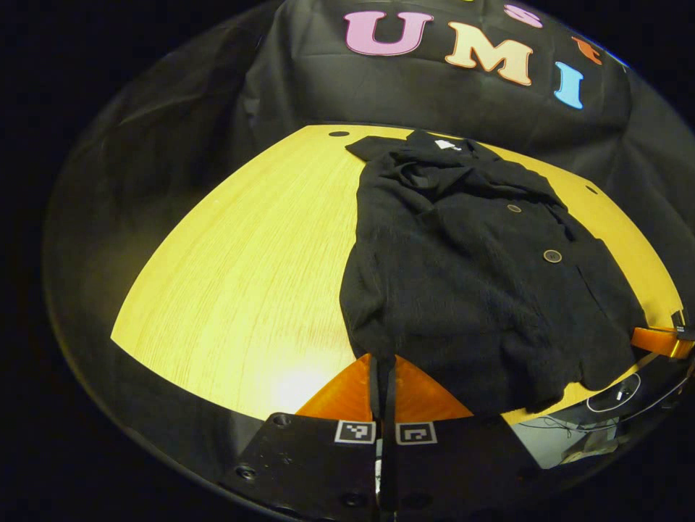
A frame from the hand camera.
Q: At what distance from the camera does the tabletop at (242, 269) appear?
A: 36 cm
B: 11 cm
C: 19 cm
A: C
Q: Point (218, 195) and the garment at (474, 269): which of them is farther from the lens?
A: the garment at (474, 269)
B: point (218, 195)
A: B
Q: Estimate the camera's range to point (516, 288).
A: 20 cm
B: 14 cm
A: B
